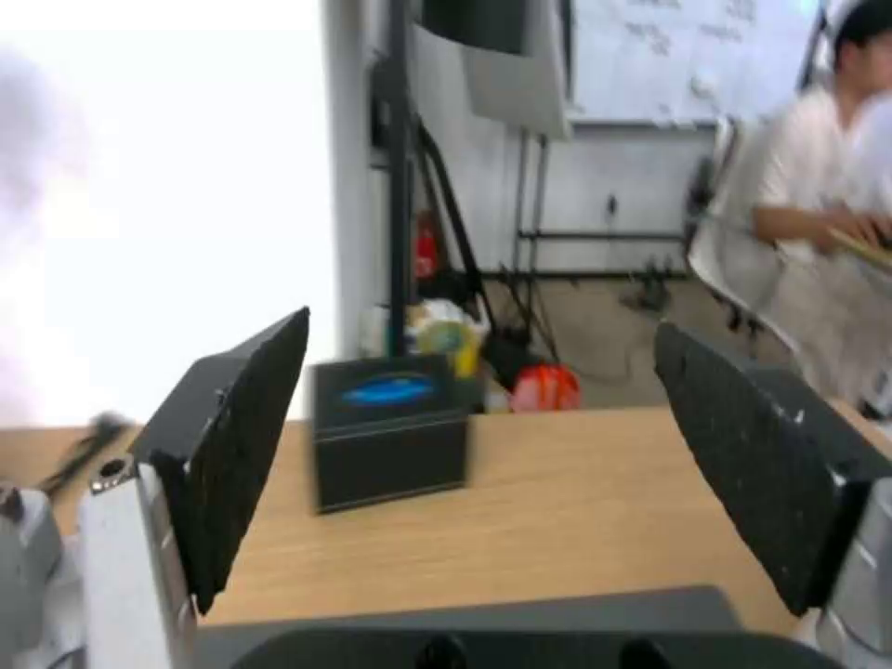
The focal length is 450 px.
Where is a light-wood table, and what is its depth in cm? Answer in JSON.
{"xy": [577, 519], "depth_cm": 58.3}
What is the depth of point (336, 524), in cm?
56.5
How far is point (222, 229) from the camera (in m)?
0.602
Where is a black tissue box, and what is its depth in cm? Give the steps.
Location: (389, 428)
Edges: (311, 437), (468, 425)
Span in the image = √((468 − 311)² + (437 − 425)²) = 157 px
Actual span ≈ 19.3 cm
Depth = focal length × actual span ÷ span in the image = 450 × 19.3 ÷ 157 = 55.3 cm
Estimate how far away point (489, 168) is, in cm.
287.5
